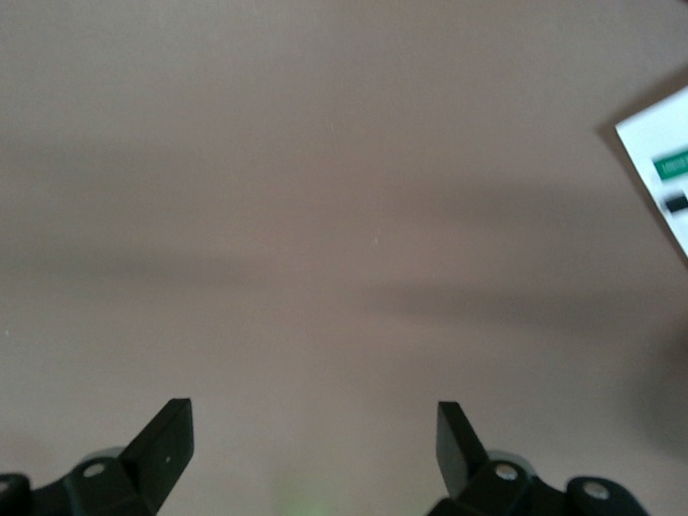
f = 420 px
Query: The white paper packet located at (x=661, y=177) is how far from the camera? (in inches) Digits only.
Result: 12.9
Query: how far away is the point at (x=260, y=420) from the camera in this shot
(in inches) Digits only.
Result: 18.4
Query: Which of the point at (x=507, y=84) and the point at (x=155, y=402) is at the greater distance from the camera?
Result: point at (x=155, y=402)
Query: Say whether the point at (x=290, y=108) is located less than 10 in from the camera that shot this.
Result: no
